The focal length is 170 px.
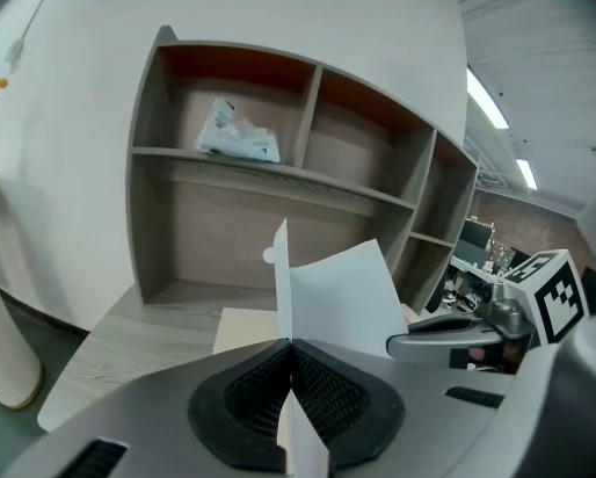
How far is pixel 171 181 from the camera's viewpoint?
0.363 metres

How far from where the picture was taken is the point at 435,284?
0.514 meters

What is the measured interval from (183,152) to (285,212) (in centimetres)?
27.7

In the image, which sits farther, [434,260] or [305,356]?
[434,260]

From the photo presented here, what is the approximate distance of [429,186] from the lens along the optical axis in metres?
0.528

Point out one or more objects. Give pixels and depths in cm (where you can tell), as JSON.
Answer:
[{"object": "paper", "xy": [343, 297]}, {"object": "packet", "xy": [233, 134], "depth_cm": 25.4}]

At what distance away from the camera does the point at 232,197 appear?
41.8 centimetres

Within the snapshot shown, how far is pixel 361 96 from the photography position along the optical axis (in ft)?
1.060

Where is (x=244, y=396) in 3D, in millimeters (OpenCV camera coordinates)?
(-23, 68, 57)

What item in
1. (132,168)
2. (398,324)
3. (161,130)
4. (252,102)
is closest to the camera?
(398,324)

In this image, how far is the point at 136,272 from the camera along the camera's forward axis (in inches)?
11.44

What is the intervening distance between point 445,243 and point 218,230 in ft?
2.194

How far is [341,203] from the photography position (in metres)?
0.475

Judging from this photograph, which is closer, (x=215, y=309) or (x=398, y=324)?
(x=398, y=324)

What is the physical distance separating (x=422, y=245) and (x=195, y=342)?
76.9 cm

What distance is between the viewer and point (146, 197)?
0.984ft

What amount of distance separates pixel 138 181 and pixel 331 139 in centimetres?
45.2

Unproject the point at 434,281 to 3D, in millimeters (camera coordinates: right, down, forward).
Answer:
(480, 141, 522)
